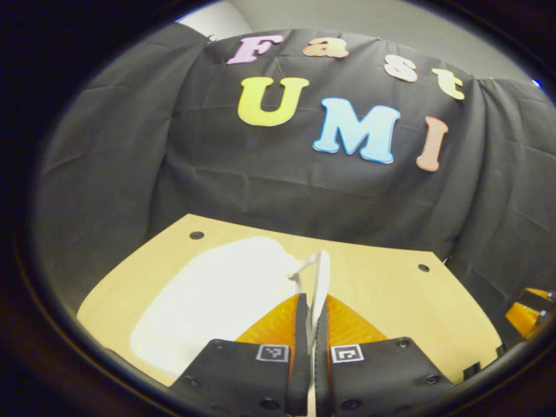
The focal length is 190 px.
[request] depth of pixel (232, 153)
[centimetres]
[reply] 102.2 centimetres
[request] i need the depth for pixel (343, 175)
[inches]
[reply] 34.9 inches
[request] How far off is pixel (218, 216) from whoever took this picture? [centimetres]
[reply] 116.9 centimetres
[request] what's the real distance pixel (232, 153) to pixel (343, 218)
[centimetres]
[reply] 76.9 centimetres
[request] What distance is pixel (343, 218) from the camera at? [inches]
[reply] 37.8 inches
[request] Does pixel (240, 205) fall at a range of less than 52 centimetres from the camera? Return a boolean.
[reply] false
